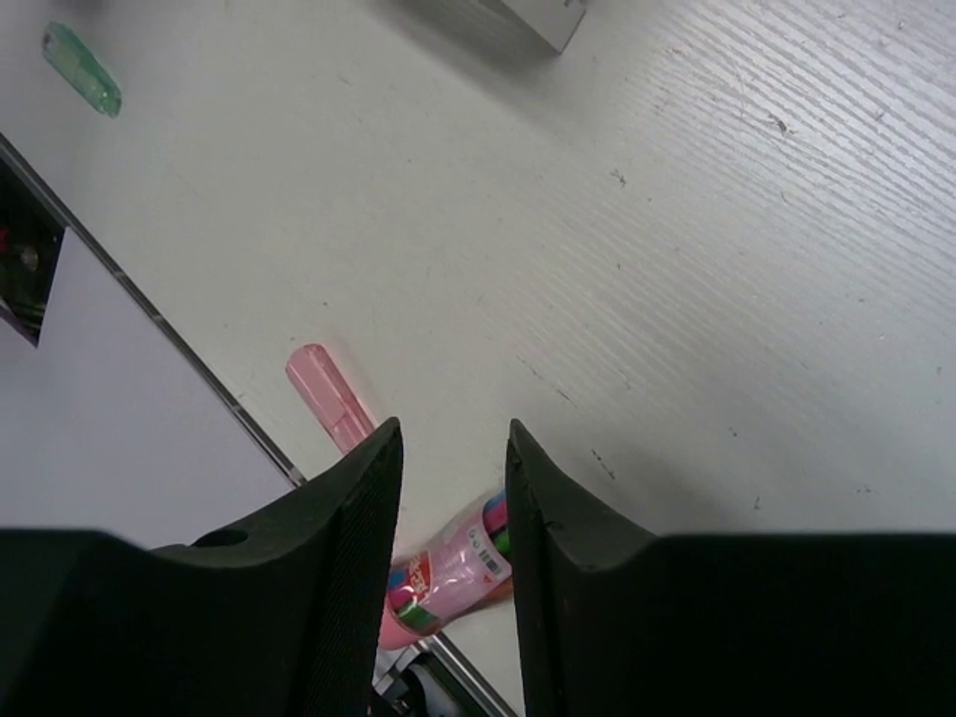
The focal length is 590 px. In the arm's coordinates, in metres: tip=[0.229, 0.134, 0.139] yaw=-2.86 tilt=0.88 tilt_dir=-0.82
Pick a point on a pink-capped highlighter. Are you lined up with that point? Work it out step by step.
Pink-capped highlighter: pixel (314, 374)
Spot straight below the gripper: (604, 373)
Offset right in the image ≈ -0.167 m
Offset up in the image ≈ -0.012 m
Image right, in the arm's axes = (cos(yaw), sin(yaw)) = (cos(-2.86), sin(-2.86)) = (-0.961, -0.278)
Image up, in the arm's axes = (-sin(yaw), cos(yaw)) = (0.278, -0.961)
Move = offset right × image right + offset up × image up = -0.167 × (-0.961, -0.278) + (-0.012) × (0.278, -0.961) = (0.157, 0.058) m
New position = tip + move = (0.229, 0.134) + (0.157, 0.058) = (0.386, 0.192) m
Length of the move = √(0.157² + 0.058²) = 0.167 m
Lined up (within 0.02 m)? 0.167 ≥ 0.02, so no
